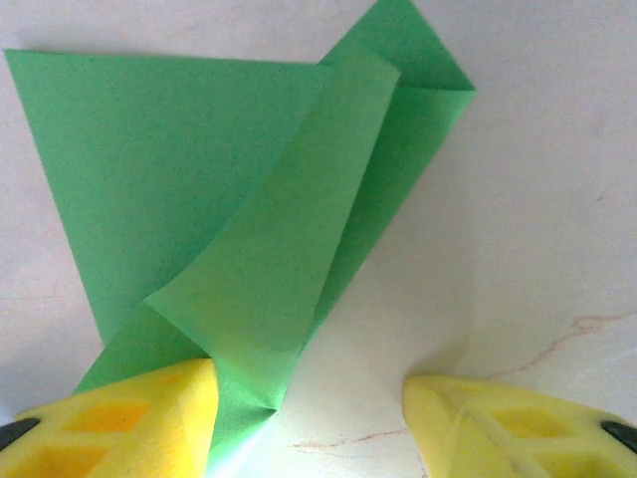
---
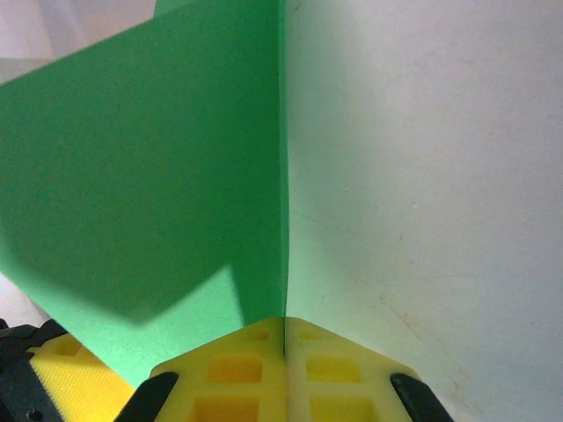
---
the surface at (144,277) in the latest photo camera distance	10.2 cm
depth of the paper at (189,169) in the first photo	7.0 cm
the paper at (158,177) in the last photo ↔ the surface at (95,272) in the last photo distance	3.5 cm
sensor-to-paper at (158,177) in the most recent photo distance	9.3 cm
